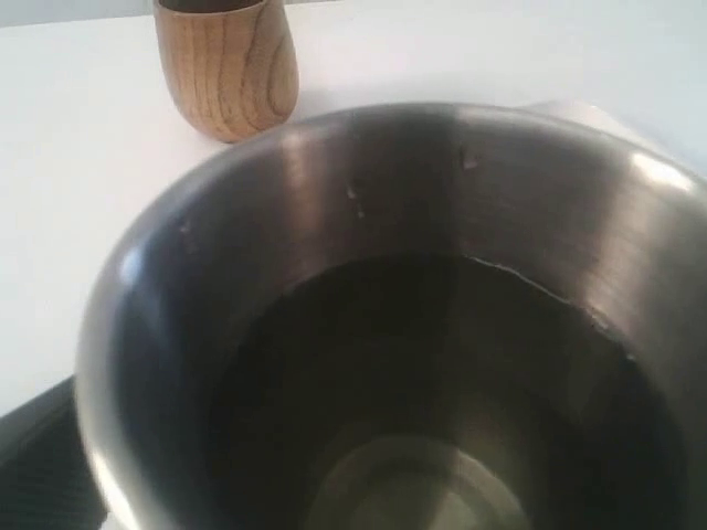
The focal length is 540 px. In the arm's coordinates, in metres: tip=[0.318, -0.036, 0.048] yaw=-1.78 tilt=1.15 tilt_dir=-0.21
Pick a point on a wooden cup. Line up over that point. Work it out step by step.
Wooden cup: pixel (227, 50)
Going straight down, the gripper lands at: (356, 513)
Offset right in the image ≈ -0.066 m
Offset up in the image ≈ 0.207 m
Image right, in the arm's axes = (cos(yaw), sin(yaw)) = (cos(-1.78), sin(-1.78)) = (-0.208, -0.978)
Image up, in the arm's axes = (-sin(yaw), cos(yaw)) = (0.978, -0.208)
Move = offset right × image right + offset up × image up = -0.066 × (-0.208, -0.978) + 0.207 × (0.978, -0.208) = (0.216, 0.021) m
Goal = tip + move = (0.318, -0.036) + (0.216, 0.021) = (0.534, -0.015) m
Length of the move = √(0.216² + 0.021²) = 0.217 m
Lined up already (within 0.02 m)? 0.217 ≥ 0.02, so no
